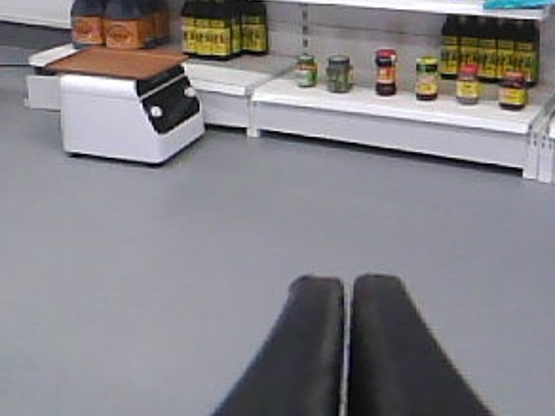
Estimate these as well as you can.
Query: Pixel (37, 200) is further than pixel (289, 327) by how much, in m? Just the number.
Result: 2.47
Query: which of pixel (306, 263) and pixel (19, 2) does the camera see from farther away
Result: pixel (19, 2)
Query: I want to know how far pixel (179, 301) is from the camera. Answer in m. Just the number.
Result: 2.04
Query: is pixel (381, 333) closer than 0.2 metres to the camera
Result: Yes
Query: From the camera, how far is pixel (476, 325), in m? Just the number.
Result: 1.91
